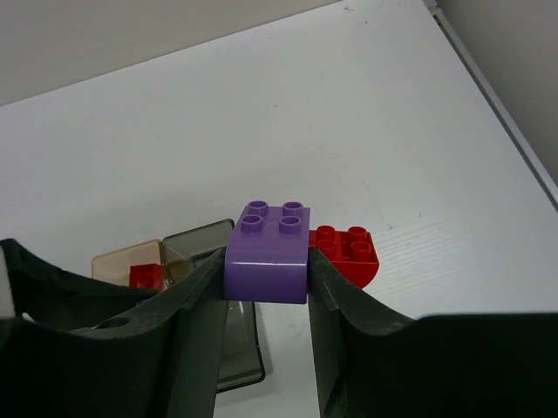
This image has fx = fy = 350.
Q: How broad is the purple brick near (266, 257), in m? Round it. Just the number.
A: 0.03
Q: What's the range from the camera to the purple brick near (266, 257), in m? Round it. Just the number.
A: 0.13
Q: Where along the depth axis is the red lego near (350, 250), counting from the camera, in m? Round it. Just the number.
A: 0.17
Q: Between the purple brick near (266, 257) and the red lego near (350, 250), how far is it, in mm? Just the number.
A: 53
